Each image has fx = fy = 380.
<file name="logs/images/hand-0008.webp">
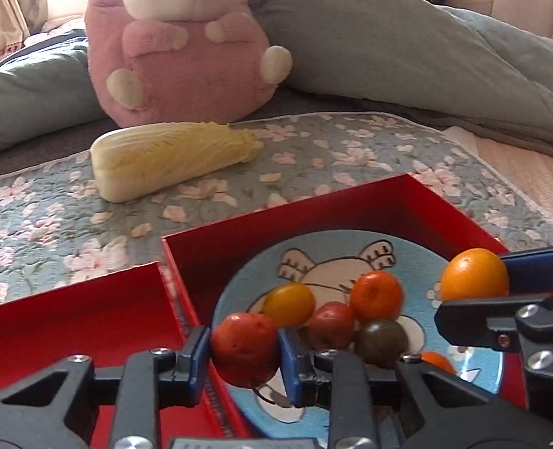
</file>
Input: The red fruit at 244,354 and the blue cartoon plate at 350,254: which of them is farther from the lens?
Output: the blue cartoon plate
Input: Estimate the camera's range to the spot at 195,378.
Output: approx. 10.5 centimeters
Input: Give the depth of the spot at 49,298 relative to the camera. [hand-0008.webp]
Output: approx. 25.2 centimeters
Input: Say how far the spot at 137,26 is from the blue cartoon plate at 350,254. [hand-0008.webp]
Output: approx. 44.4 centimeters
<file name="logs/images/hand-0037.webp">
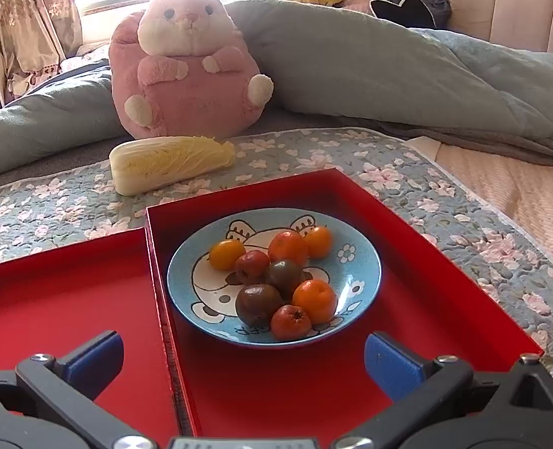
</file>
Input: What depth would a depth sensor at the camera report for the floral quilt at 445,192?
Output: approx. 51.8 centimeters
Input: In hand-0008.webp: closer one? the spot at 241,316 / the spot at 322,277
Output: the spot at 241,316
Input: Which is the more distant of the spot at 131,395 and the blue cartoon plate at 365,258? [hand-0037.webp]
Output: the blue cartoon plate at 365,258
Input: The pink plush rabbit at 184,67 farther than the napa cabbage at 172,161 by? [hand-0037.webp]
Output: approx. 9.8 centimeters
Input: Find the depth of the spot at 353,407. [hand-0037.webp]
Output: approx. 25.3 centimeters
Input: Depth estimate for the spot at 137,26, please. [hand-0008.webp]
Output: approx. 47.4 centimeters
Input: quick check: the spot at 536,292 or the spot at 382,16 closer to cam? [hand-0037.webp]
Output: the spot at 536,292
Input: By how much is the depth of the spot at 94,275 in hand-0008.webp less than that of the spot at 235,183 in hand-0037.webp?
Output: 24.0 centimeters
